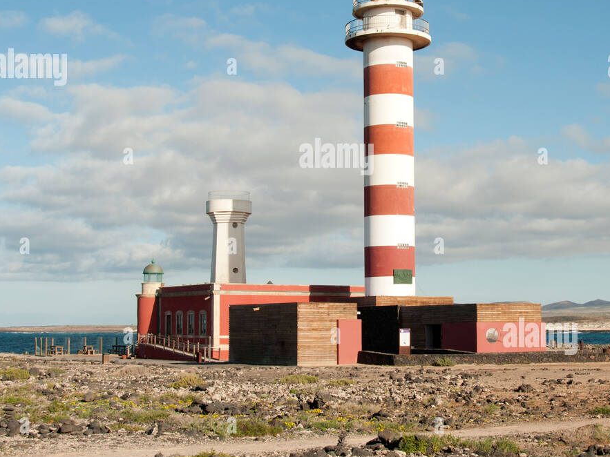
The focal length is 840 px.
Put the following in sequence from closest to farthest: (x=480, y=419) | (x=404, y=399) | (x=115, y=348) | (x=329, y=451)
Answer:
1. (x=329, y=451)
2. (x=480, y=419)
3. (x=404, y=399)
4. (x=115, y=348)

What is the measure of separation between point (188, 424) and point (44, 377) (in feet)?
55.8

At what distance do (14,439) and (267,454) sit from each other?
5.72 m

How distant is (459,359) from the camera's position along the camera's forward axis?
37.9 meters

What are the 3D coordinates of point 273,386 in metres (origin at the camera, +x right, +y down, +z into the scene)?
(-1.08, 5.52, 29.96)

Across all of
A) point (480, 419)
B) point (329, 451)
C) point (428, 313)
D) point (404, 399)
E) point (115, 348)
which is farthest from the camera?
point (115, 348)

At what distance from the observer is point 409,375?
32546 millimetres

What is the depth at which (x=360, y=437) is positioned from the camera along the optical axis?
60.6 feet

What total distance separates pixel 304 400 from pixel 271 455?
9.31 meters

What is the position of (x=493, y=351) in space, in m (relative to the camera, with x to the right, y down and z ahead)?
(8.99, 5.87, 40.23)

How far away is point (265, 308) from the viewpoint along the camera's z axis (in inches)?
1690

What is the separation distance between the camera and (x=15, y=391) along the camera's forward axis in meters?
28.4

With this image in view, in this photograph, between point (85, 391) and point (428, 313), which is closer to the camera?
point (85, 391)

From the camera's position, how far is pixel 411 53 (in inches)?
1833

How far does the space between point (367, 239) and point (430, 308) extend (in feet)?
17.8

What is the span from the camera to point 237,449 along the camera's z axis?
16.8m

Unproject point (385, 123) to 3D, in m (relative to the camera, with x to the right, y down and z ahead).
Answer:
(4.29, -5.59, 44.82)

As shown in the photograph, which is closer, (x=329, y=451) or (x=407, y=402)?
(x=329, y=451)

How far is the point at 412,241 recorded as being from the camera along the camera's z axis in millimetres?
45053

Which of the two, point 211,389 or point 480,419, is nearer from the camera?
point 480,419

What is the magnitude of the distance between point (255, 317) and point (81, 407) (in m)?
20.4

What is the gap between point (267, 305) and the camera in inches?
1695

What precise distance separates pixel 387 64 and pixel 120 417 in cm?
2917
